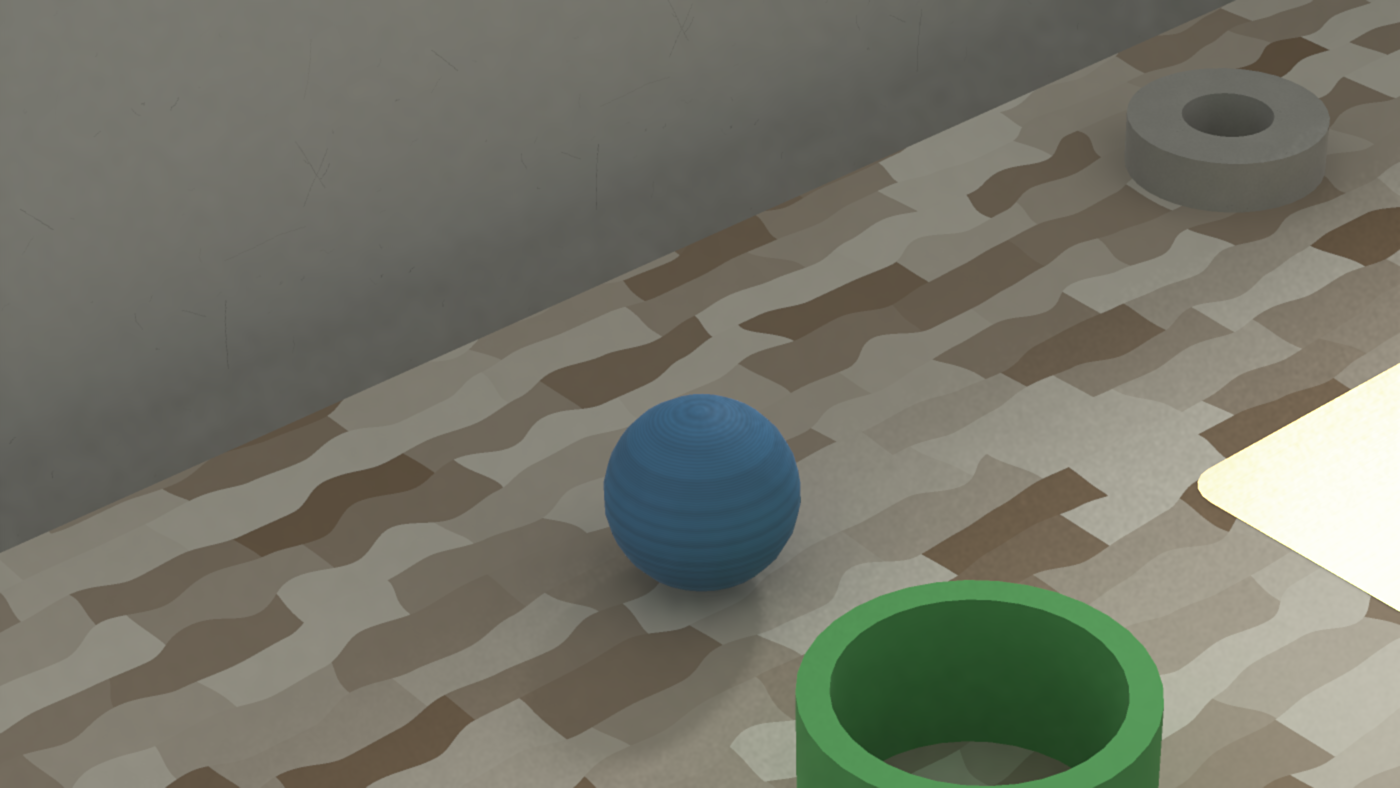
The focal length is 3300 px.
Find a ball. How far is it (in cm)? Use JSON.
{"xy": [702, 492], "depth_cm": 91.9}
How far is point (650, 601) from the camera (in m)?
0.952
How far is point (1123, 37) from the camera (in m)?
1.330
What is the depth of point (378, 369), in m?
1.137
